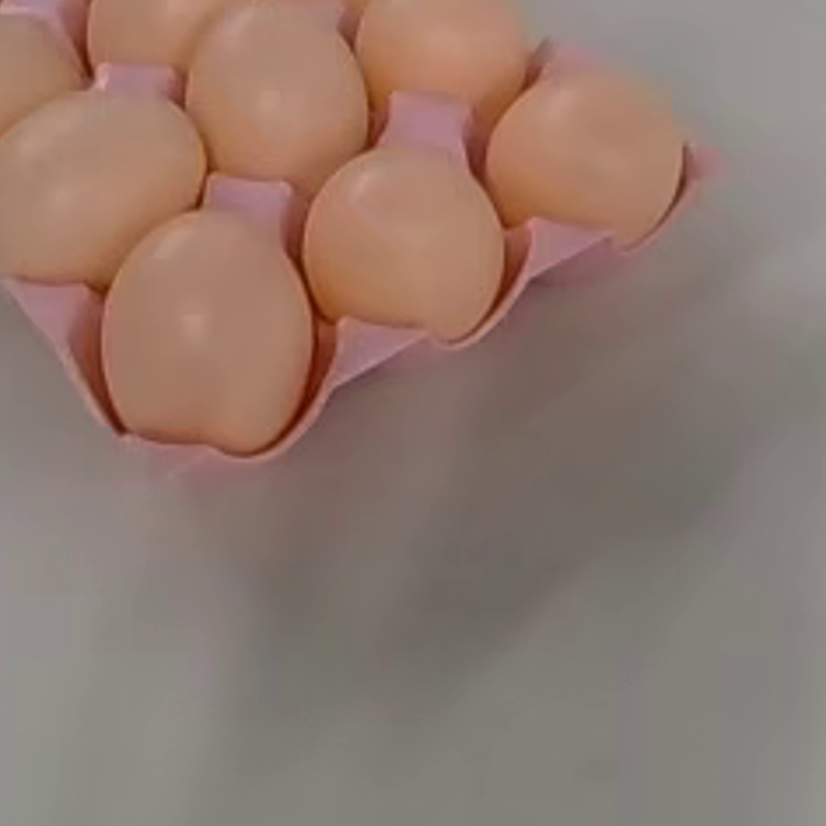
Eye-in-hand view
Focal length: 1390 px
How wide does the hand have to open to take the front-row egg @ <404, 246>? In cm, please. Round it. Don't use digits.
Four centimetres

Need depth of the front-row egg @ <404, 246> from the camera. In cm, please. Round it. Don't use digits.
Twenty-six centimetres

